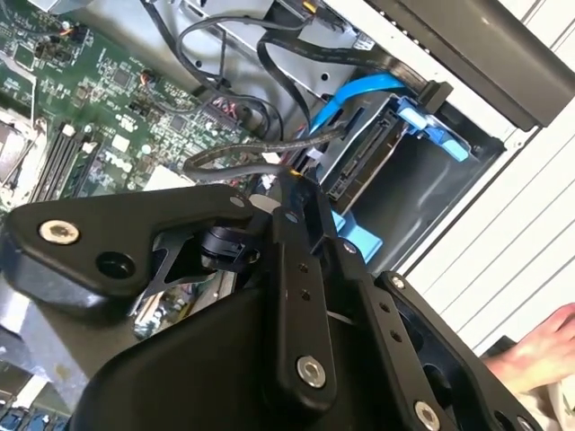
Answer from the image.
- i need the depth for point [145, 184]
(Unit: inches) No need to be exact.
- 14 in
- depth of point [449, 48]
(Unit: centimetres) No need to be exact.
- 17 cm
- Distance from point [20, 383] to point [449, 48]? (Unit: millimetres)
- 415 mm
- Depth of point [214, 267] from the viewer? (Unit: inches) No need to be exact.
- 4 in
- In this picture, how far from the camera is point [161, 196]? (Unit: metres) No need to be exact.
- 0.10 m
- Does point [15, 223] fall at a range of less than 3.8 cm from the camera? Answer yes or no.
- no
